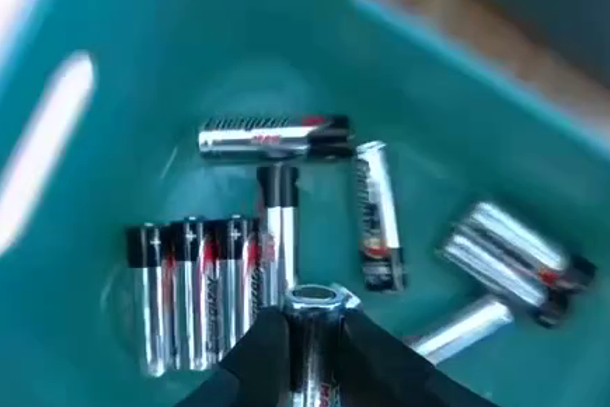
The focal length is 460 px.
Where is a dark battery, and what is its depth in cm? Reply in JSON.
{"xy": [257, 138], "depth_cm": 14.4}
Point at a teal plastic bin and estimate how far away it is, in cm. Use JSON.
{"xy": [265, 52], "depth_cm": 13.5}
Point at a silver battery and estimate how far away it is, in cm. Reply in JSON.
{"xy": [484, 316], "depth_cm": 15.5}
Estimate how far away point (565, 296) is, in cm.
15.6
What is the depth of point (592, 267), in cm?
15.5
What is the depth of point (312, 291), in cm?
10.0
